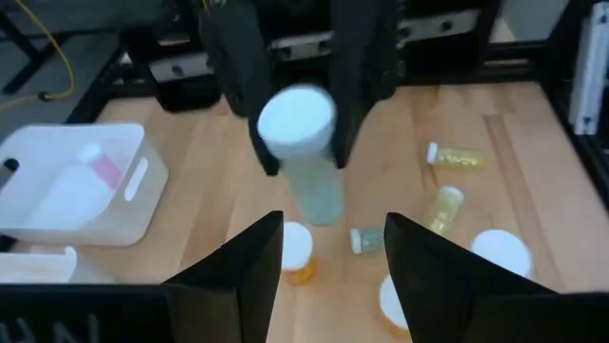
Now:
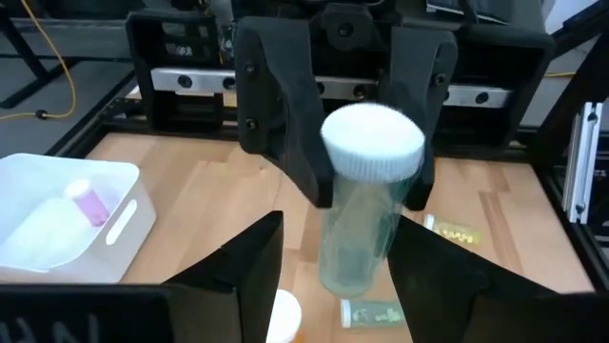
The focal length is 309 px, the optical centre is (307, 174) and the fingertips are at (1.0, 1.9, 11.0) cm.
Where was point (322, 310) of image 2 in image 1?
[333, 240]
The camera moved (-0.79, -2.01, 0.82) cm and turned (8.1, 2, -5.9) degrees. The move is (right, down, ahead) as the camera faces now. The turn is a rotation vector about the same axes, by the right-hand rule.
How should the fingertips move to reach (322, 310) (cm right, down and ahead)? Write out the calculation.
Same point in image 1: (333, 240)
Lens distortion: small
With the camera's turn undone = (333, 240) rotated by (-8.1, -2, 5.9) degrees = (314, 289)
Shift in y = 289 - 310 = -21 px
Pixels from centre = 289 - 174 = 115 px
Depth = (focal length * move down - pixels from centre * move ahead) / shift = (309 * (-2.01) - 115 * 0.82) / (-21) = (-621.09 - 94.3) / (-21) = -715.39 / (-21) = 34.1 cm
Right of the camera = (x - centre x) * depth / focal length = (322 - 307) * 34.1 / 309 = 1.7 cm
Down from the camera = (y - centre y) * depth / focal length = (310 - 174) * 34.1 / 309 = 15.0 cm
From the fingertips = (right, down, depth) - fingertips = (1.7, 15.0, 34.1) - (1.0, 1.9, 11.0) = (0.7, 13.1, 23.1) cm
Between the fingers? no
